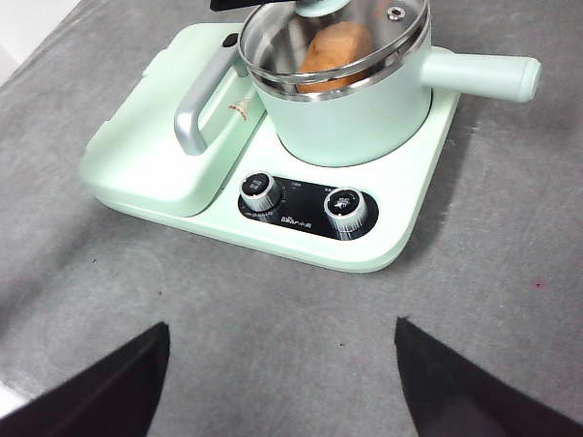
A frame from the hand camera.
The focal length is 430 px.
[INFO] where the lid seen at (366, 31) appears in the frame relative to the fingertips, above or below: Above.
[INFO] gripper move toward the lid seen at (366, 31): Right: 7.0 cm / up: 9.5 cm / forward: 29.0 cm.
